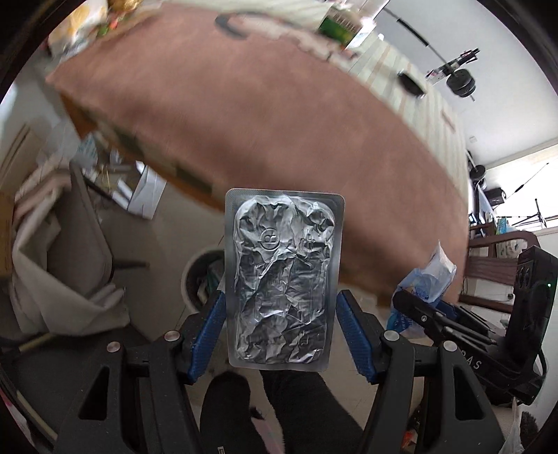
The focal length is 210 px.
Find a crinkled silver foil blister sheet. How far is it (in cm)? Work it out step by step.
Pixel: (283, 237)
Edge pixels: (234, 279), (327, 279)
Size in the image = 327 − 234 = 93 px
Real size ≈ 5.0 cm
Distance = focal length × real size ÷ size in the image = 210 × 5.0 ÷ 93 = 11.3 cm
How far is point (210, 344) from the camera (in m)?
0.083
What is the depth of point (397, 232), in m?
0.264
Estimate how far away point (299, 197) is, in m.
0.113
